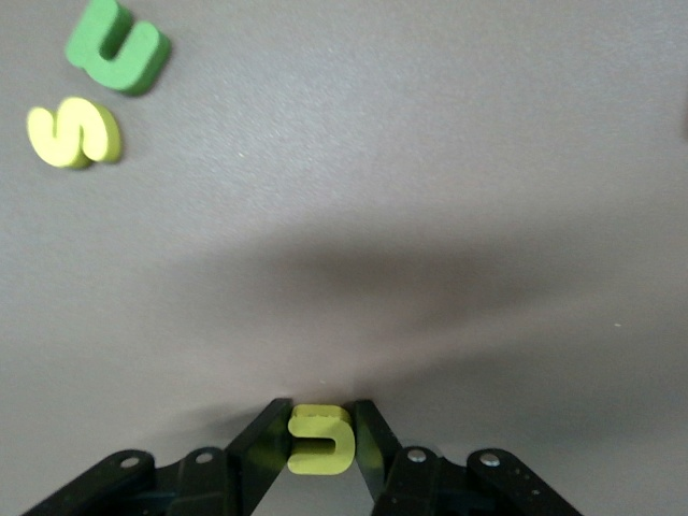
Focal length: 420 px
Distance of the spot at (410, 460) from the lens?
Answer:
10.5 centimetres
how far the spot at (410, 460) from the spot at (56, 276)
Answer:
13.3 centimetres
Estimate the camera's range to the spot at (477, 313).
Answer:
14.6 centimetres
In this picture, how far from the camera is the spot at (565, 474)?
Answer:
15.4 centimetres
distance camera the spot at (425, 62)
Answer:
13.5 centimetres
distance camera the spot at (56, 276)
Answer:
14.5 centimetres
Depth to the spot at (555, 109), please.
Answer:
13.6 centimetres
